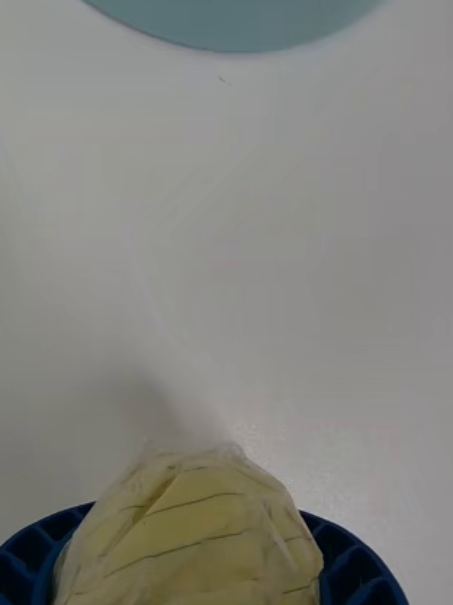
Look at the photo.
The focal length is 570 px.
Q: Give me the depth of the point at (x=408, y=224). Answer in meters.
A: The depth is 0.189m.
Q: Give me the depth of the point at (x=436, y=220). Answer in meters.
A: The depth is 0.190m.
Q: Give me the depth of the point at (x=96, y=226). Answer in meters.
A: The depth is 0.173m.
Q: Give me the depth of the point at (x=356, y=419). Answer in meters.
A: The depth is 0.176m.
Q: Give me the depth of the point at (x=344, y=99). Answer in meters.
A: The depth is 0.192m.
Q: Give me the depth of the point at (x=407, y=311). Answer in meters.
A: The depth is 0.184m.
